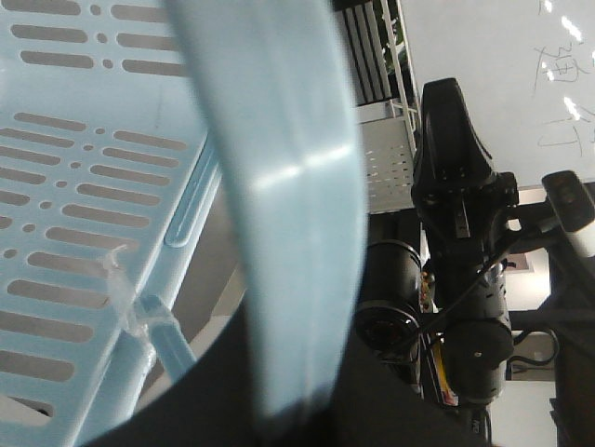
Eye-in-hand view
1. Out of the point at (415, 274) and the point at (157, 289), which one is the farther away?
point at (415, 274)
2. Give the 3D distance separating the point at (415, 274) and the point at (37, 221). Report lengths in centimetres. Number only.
31.6
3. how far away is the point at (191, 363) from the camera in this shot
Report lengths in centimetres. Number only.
17.6
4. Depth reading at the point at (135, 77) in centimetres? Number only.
32.0
